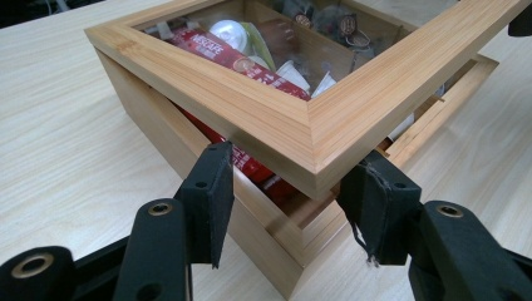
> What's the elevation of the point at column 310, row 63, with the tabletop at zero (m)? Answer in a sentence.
It's 0.054 metres up.
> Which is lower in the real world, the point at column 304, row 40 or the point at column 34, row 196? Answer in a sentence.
The point at column 34, row 196 is lower.
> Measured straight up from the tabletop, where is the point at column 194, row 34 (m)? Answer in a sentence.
It's 0.076 metres up.
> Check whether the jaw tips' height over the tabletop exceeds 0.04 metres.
yes
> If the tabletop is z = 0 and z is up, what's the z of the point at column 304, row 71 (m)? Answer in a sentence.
It's 0.050 metres up.
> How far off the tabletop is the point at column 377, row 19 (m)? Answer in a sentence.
It's 0.073 metres up.
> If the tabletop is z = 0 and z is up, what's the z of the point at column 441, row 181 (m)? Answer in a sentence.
Its height is 0.000 metres.
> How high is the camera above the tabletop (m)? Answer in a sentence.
The camera is at 0.192 metres.
